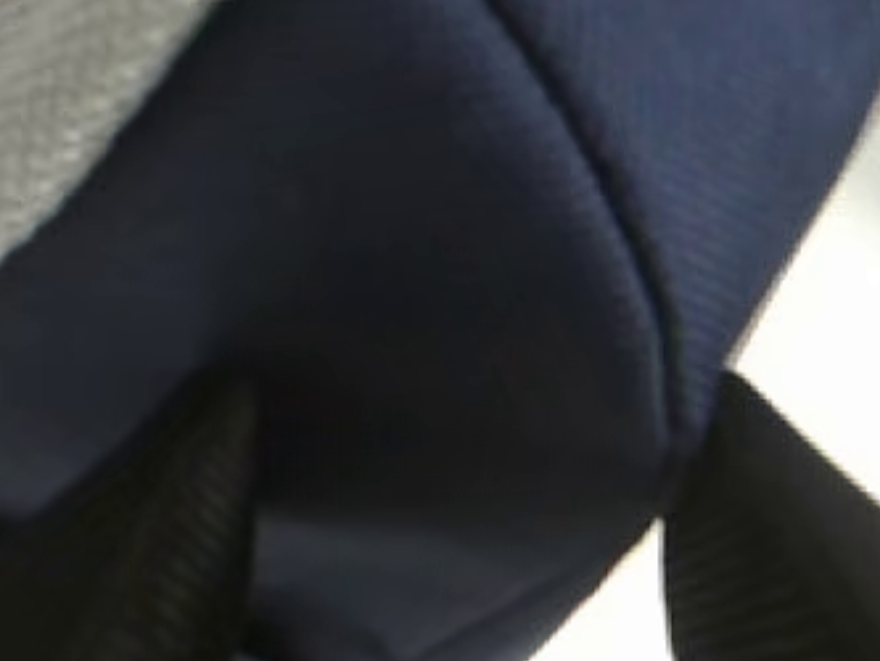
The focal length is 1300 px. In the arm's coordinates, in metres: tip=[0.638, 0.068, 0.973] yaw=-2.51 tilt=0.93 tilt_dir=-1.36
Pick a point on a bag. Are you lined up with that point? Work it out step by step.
Bag: at (524, 91)
Going straight down, the gripper lands at: (469, 494)
Gap right in the picture: about -0.015 m (measured parallel to the ground, though from here the point appears right of the landing spot)
Gap up in the picture: about 0.021 m
Picture right, in the arm's axes = (cos(yaw), sin(yaw)) = (cos(-2.51), sin(-2.51)) = (-0.807, -0.590)
Picture up, in the arm's axes = (-sin(yaw), cos(yaw)) = (0.590, -0.807)
Move = gap right * picture right + gap up * picture up = -0.015 * (-0.807, -0.590) + 0.021 * (0.590, -0.807) = (0.024, -0.008) m
New position = tip + move = (0.638, 0.068) + (0.024, -0.008) = (0.662, 0.060) m
Distance to move = sqrt(0.024^2 + (-0.008)^2) = 0.025 m
Lined up (within 0.02 m)? 0.025 >= 0.02, so no
